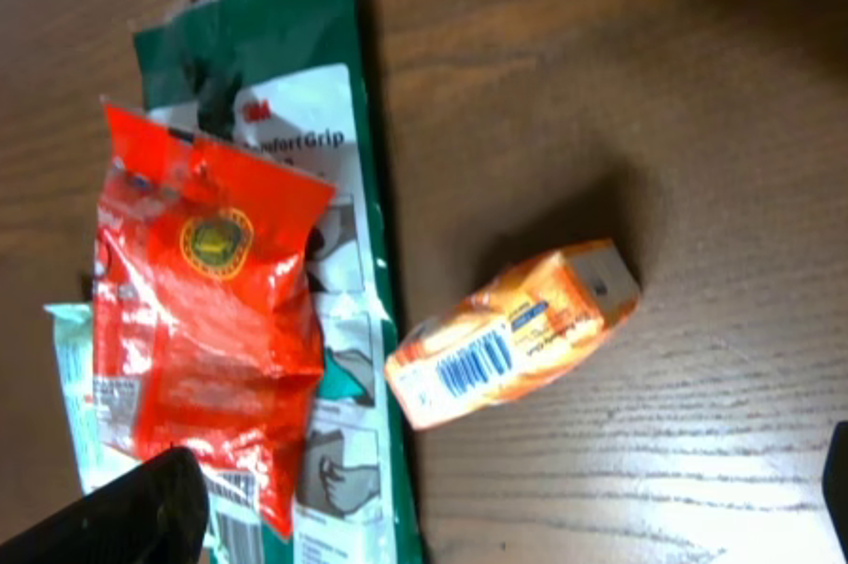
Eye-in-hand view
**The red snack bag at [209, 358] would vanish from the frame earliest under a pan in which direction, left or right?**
right

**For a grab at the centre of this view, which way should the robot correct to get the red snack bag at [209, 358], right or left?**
left

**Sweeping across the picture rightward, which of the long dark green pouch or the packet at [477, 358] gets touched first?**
the long dark green pouch

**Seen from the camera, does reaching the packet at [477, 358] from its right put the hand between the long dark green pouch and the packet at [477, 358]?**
no

